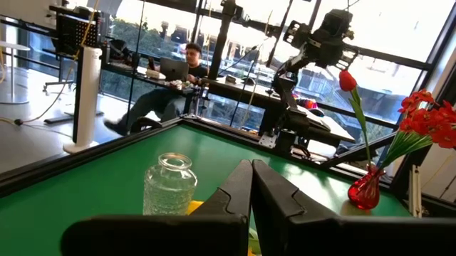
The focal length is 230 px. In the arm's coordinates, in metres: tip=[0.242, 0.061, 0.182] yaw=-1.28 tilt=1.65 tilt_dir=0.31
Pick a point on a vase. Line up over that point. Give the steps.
Vase: at (169, 183)
Going straight down, the gripper lands: below the picture
Error right in the picture ≈ -0.063 m
Error up in the picture ≈ 0.190 m
Picture right, in the arm's axes = (cos(yaw), sin(yaw)) = (cos(-1.28), sin(-1.28)) = (0.287, -0.958)
Picture up, in the arm's axes = (-sin(yaw), cos(yaw)) = (0.958, 0.287)
Move = error right × picture right + error up × picture up = -0.063 × (0.287, -0.958) + 0.190 × (0.958, 0.287) = (0.164, 0.115) m
Target = tip + move = (0.242, 0.061) + (0.164, 0.115) = (0.406, 0.176) m
Length of the move = √(0.164² + 0.115²) = 0.200 m
Lined up before moving (within 0.02 m)? 0.200 ≥ 0.02, so no
